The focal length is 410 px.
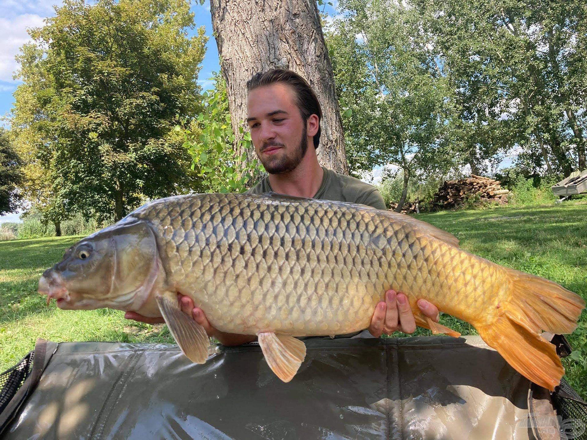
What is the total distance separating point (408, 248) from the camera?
4.49 ft

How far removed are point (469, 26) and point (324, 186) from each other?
67.2 feet

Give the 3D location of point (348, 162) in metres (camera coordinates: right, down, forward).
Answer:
(2.14, -2.23, 15.94)

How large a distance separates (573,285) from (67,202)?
15.0 m

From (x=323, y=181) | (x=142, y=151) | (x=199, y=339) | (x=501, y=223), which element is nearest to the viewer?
(x=199, y=339)

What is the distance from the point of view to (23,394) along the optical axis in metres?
1.63

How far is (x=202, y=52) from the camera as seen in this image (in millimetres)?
19016

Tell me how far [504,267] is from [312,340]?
862 millimetres

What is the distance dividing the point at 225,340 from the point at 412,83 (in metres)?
18.6

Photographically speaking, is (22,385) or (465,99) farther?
(465,99)

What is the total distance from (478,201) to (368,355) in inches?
599

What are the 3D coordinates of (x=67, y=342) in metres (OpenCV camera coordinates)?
(-1.04, 0.56, 1.91)

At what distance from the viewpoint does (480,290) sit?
51.9 inches

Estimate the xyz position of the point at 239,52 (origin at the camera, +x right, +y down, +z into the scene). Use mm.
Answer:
(-362, -1122, 2771)

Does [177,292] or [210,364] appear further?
[210,364]

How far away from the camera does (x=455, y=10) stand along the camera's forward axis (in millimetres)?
19125

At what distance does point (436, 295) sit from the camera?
4.44ft

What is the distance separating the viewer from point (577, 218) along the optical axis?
24.2ft

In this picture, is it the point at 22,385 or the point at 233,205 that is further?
the point at 22,385

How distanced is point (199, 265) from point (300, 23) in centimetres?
199

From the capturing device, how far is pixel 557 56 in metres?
16.9

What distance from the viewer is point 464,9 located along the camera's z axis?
18.8 m

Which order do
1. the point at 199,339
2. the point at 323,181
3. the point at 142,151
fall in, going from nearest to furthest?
the point at 199,339 → the point at 323,181 → the point at 142,151
